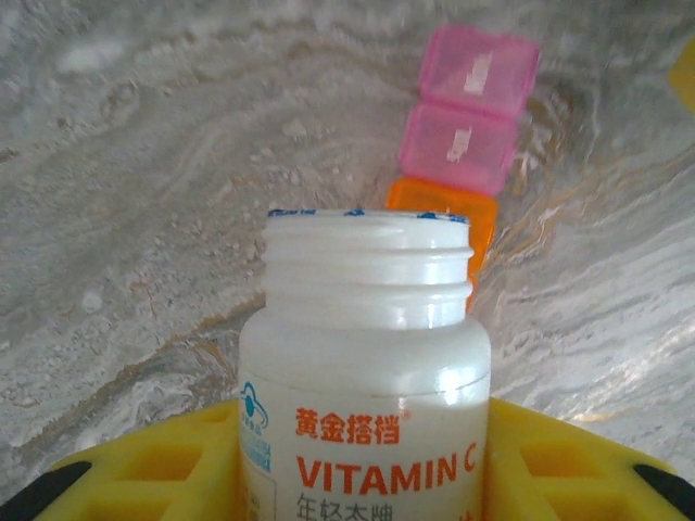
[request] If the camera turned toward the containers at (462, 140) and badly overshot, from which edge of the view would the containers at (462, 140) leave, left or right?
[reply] Left
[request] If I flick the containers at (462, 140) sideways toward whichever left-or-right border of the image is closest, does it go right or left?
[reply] Right
